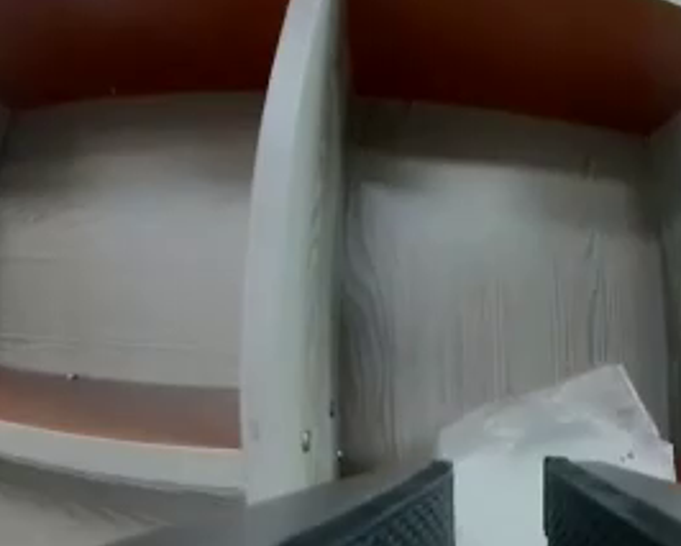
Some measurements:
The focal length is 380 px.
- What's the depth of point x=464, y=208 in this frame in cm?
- 24.9 cm.
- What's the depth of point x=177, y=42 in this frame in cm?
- 23.1 cm.
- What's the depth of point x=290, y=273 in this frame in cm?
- 12.9 cm.
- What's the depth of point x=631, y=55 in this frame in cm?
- 16.5 cm.
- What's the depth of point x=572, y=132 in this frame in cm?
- 24.8 cm.
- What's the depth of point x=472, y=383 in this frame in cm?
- 23.1 cm.
